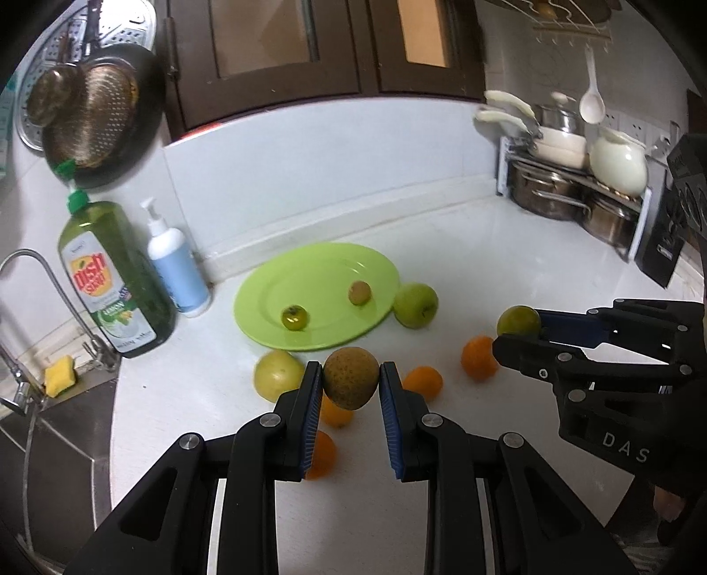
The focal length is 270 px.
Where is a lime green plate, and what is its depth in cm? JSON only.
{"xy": [313, 276], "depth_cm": 39.4}
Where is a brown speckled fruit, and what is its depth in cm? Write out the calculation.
Location: (349, 368)
Endpoints: (351, 347), (351, 410)
Size in the image = 410 - 347 = 63 px
Physical size ≈ 2.8 cm
Depth = focal length · physical size / size in the image = 270 · 2.8 / 63 = 12.0 cm
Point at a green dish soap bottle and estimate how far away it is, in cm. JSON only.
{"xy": [136, 308], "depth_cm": 27.6}
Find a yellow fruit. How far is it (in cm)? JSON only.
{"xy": [278, 372], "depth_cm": 22.1}
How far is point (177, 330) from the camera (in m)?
0.35
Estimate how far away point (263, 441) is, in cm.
6.5
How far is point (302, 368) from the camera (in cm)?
23.3
